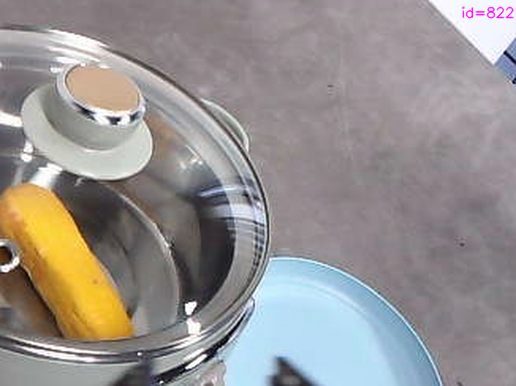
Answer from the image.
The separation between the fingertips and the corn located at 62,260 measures 11.3 inches.
